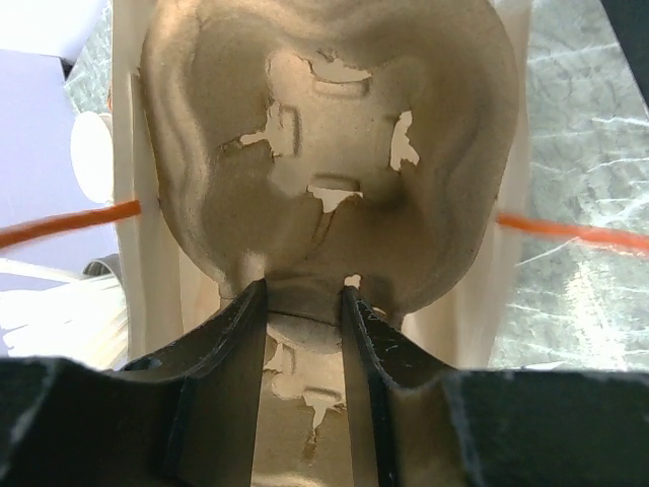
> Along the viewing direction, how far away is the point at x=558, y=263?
11.1 inches
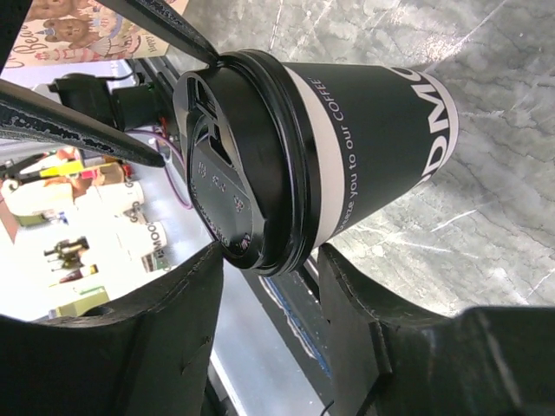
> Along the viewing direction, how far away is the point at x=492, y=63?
5.9 inches
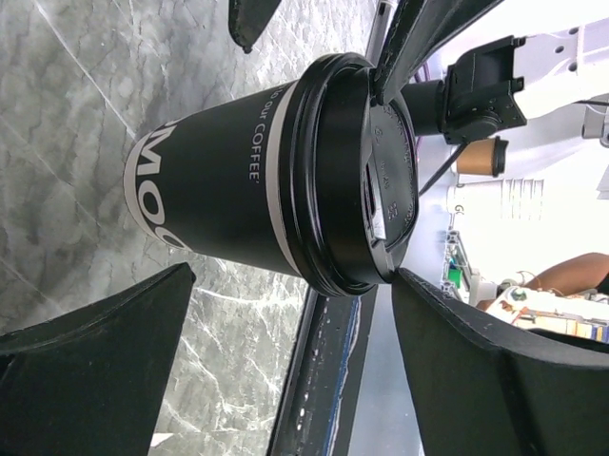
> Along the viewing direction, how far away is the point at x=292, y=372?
12.2 inches
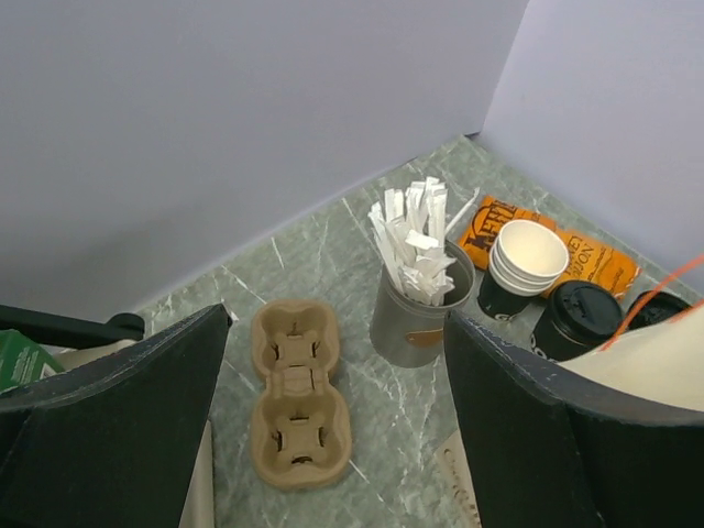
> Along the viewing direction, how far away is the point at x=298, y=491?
18.9 inches
